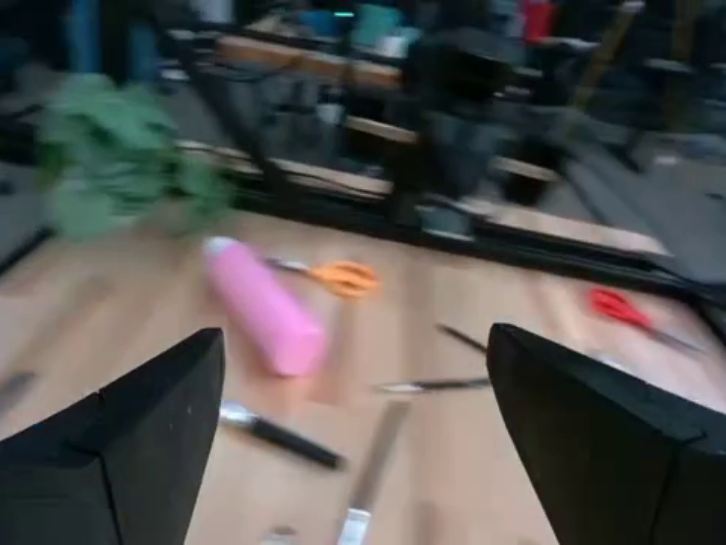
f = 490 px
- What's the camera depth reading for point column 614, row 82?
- 4574 mm
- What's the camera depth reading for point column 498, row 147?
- 395 mm
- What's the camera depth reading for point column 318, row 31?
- 1701 mm
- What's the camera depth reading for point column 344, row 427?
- 370 mm
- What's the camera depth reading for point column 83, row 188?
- 437 mm
